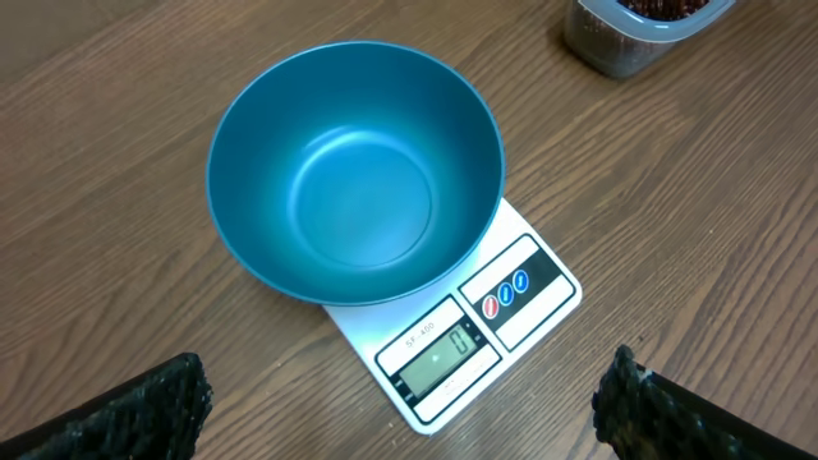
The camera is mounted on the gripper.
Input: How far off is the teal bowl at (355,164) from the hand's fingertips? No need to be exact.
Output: 227 mm
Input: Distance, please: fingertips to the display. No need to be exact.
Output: 188 mm
